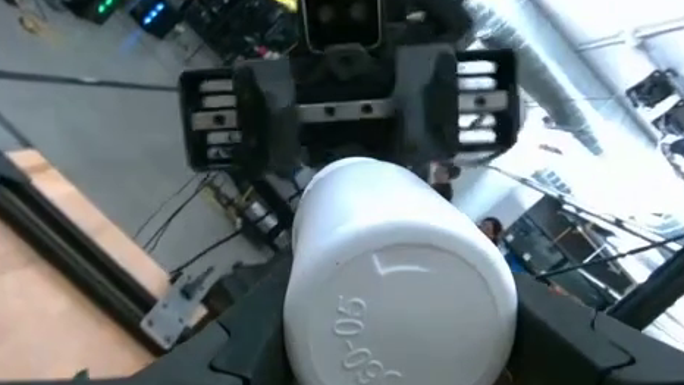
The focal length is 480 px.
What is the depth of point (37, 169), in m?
0.688
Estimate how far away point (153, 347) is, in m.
0.604
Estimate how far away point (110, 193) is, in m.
2.553
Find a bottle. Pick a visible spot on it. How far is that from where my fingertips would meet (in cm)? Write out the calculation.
Where the fingertips would meet: at (383, 271), depth ~ 11.0 cm
Bottle: at (398, 297), depth ~ 7.8 cm
Forward = object depth - fingertip depth = 7.8 - 11.0 = -3.2 cm
Right of the fingertips ~ 0.0 cm
Down from the fingertips ~ -0.1 cm
Distance = sqrt(forward**2 + right**2 + down**2) = sqrt((-3.2)**2 + 0.0**2 + (-0.1)**2) = 3.2 cm
